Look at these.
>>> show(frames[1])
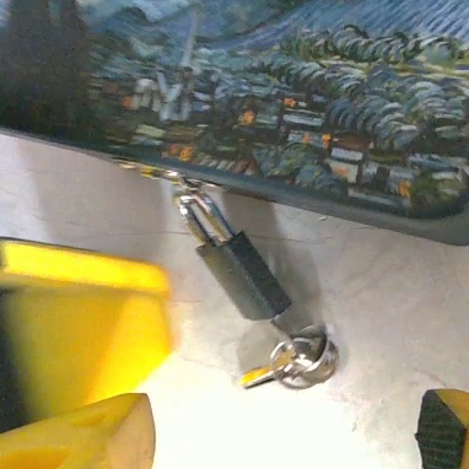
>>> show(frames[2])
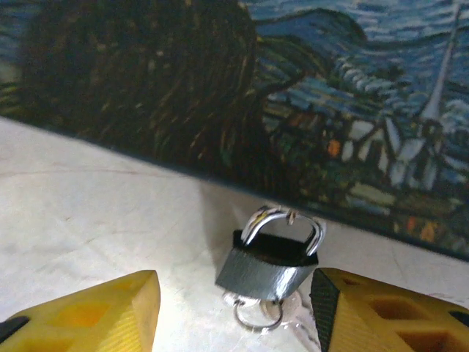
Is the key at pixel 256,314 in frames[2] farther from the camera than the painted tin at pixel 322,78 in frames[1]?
yep

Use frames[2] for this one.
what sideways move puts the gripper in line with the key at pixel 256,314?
right by 10 mm

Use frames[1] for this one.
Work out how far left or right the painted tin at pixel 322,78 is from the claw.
right by 7 mm

